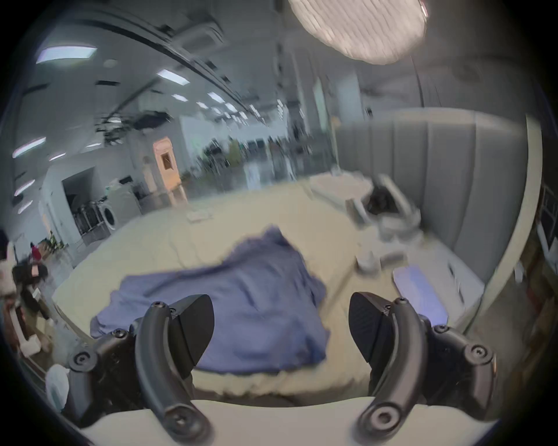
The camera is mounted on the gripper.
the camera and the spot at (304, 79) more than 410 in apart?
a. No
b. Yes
a
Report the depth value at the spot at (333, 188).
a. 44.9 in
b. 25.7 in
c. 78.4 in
b
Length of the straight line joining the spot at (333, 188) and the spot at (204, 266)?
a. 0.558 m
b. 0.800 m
a
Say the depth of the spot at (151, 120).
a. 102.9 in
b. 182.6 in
b
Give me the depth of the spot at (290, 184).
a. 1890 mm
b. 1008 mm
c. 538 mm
b
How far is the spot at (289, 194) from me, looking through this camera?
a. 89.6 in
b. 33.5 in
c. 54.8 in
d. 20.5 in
b
